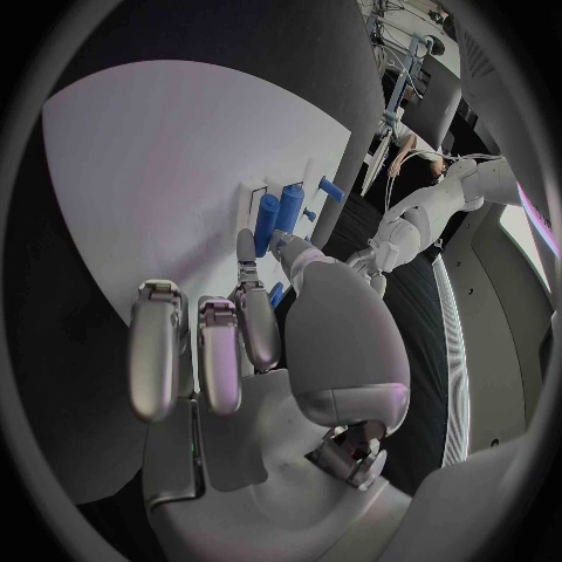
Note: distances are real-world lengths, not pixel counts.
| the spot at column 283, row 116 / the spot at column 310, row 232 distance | 27.5 cm. |
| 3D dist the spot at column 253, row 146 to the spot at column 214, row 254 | 8.1 cm. |
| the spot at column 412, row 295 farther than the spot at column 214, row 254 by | 125.9 cm. |
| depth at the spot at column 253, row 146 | 10.5 cm. |
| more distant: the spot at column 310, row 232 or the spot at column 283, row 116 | The spot at column 310, row 232. |
